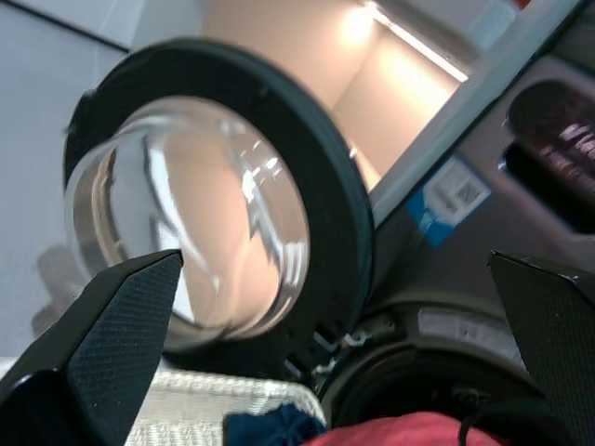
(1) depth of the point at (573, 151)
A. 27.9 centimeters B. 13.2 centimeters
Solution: A
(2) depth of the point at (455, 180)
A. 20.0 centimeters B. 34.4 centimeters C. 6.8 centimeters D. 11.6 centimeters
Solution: B
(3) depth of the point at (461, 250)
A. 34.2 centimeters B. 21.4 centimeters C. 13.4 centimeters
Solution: A
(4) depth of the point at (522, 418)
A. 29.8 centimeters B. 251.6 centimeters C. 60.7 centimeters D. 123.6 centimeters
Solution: A
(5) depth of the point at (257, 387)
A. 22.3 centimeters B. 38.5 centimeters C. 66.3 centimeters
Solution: B
